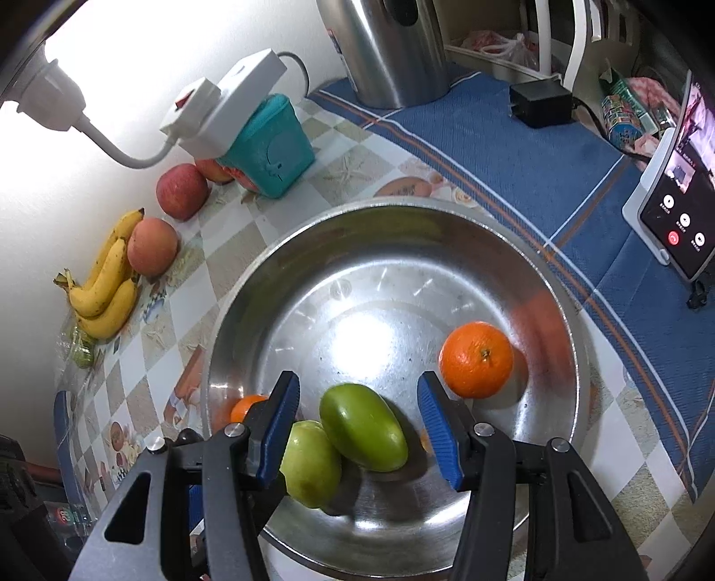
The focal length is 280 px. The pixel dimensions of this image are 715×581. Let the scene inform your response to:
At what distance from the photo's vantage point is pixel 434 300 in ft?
0.542

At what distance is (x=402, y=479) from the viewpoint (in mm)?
135

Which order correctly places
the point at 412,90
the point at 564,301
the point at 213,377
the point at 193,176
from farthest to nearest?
the point at 193,176, the point at 412,90, the point at 213,377, the point at 564,301

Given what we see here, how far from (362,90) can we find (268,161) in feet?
0.520

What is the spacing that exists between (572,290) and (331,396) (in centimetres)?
16.2

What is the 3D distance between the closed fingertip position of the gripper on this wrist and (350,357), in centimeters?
4.2

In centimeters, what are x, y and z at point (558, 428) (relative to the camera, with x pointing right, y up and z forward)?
(10.0, -6.0, 9.8)

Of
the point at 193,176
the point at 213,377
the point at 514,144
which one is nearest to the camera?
the point at 213,377

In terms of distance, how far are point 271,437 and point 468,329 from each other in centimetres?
10.1

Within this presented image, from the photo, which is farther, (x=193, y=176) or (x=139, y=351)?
(x=193, y=176)

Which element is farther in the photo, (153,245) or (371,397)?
(153,245)

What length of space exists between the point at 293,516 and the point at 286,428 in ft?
0.311

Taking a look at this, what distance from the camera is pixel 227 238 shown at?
0.249 m

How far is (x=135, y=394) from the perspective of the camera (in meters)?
0.228

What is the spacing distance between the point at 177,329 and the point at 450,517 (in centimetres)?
27.8

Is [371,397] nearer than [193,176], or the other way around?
[371,397]

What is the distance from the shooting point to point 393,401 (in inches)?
6.04

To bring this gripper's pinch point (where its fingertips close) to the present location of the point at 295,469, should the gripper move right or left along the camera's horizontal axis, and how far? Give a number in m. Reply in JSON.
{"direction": "left", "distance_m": 0.033}

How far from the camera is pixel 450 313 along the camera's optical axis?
15.9cm

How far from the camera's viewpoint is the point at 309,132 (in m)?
0.278

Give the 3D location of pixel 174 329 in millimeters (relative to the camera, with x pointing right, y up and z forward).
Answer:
(-184, -22, 233)

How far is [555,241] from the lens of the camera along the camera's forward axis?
14.9 centimetres

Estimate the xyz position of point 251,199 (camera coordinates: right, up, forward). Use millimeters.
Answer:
(-111, 115, 261)

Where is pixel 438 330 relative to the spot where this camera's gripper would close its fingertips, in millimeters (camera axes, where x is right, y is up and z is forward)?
(48, 22, 29)

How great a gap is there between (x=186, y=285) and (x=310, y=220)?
0.167m

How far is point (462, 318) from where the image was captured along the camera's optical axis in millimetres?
155

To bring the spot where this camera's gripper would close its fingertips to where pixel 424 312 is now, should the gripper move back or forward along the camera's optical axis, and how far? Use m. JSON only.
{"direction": "forward", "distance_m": 0.036}
